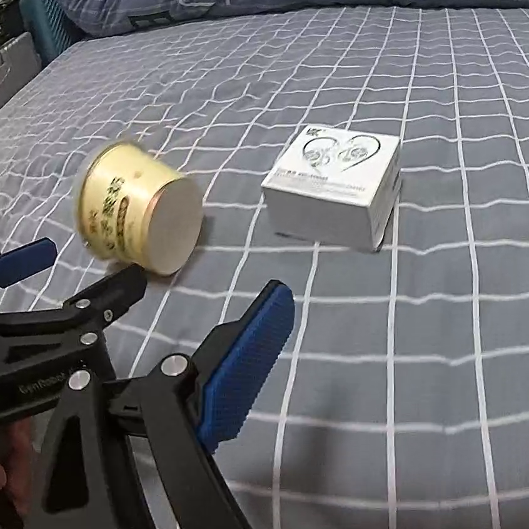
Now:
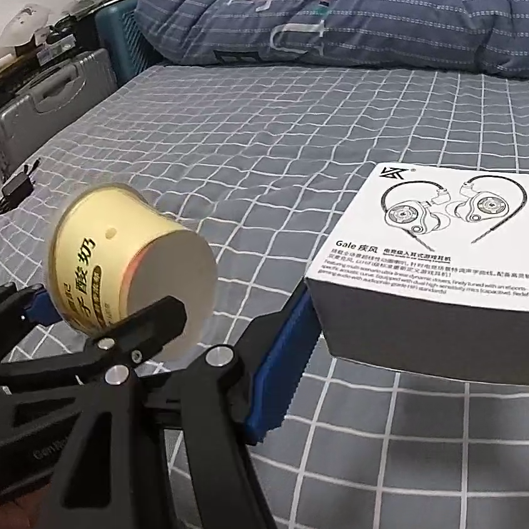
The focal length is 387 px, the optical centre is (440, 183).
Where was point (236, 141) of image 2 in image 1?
[129, 96]
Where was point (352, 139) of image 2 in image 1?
[238, 77]
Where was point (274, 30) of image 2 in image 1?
out of view
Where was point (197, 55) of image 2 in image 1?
[114, 24]
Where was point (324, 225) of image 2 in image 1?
[183, 160]
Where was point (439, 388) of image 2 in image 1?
hidden
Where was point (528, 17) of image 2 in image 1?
out of view
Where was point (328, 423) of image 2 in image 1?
hidden
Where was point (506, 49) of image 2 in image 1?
out of view
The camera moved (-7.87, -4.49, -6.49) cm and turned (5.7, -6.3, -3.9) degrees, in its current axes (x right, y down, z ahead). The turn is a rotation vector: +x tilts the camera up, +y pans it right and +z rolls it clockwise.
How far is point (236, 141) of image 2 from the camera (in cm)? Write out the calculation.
In image 1: (129, 96)
Lens distortion: too large to triangulate
Estimated depth ≈ 53.9 cm
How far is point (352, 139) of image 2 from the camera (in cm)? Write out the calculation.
In image 1: (238, 77)
Lens distortion: too large to triangulate
Estimated depth ≈ 54.5 cm
